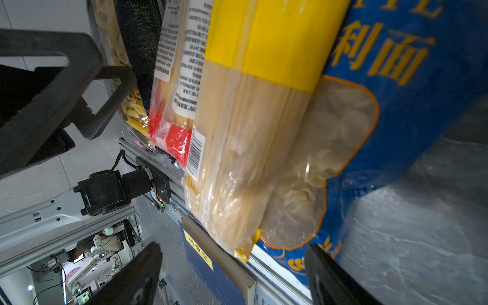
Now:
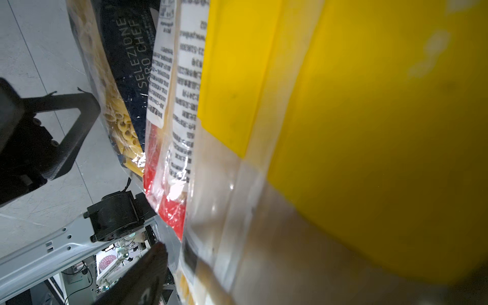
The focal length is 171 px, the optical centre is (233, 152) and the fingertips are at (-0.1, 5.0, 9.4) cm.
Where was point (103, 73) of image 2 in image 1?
[115, 43]
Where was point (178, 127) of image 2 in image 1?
[186, 71]
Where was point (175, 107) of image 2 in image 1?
[183, 57]
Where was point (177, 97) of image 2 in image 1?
[185, 50]
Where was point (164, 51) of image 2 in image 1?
[170, 26]
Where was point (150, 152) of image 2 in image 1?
[157, 101]
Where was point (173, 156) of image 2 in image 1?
[182, 91]
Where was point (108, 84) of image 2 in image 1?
[119, 52]
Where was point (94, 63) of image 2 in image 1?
[107, 35]
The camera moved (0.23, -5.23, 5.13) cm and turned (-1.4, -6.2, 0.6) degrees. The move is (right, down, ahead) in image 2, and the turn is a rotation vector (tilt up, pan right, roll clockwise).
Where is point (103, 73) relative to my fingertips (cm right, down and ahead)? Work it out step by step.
Match in image 1: (115, 43)
Lens distortion: small
Without the rotation = (115, 43) rotated by (1.4, 6.2, -0.6) degrees = (138, 46)
Disparity in x = 138 - 103 = 35 px
Pixels from centre = 138 - 233 = -95 px
Depth = (focal length * move right - pixels from centre * move ahead) / disparity = (171 * 0.23 - (-95) * 5.13) / 35 = (39.33 - (-487.35)) / 35 = 526.68 / 35 = 15.0 cm
Right of the camera ≈ -11.4 cm
Down from the camera ≈ -6.5 cm
From the fingertips = (right, down, depth) - fingertips = (-11.4, -6.5, 15.0) - (-0.1, 5.0, 9.4) = (-11.3, -11.5, 5.6) cm
Between the fingers? no
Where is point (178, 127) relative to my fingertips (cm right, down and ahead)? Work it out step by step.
Match in image 1: (186, 71)
Lens distortion: small, but non-square pixels can throw off triangulation
Depth ≈ 8.8 cm
Right of the camera = (x - centre x) * depth / focal length = (178 - 233) * 8.8 / 171 = -2.8 cm
Down from the camera = (y - centre y) * depth / focal length = (127 - 152) * 8.8 / 171 = -1.3 cm
From the fingertips = (right, down, depth) - fingertips = (-2.8, -1.3, 8.8) - (-0.1, 5.0, 9.4) = (-2.7, -6.3, -0.6) cm
Between the fingers? no
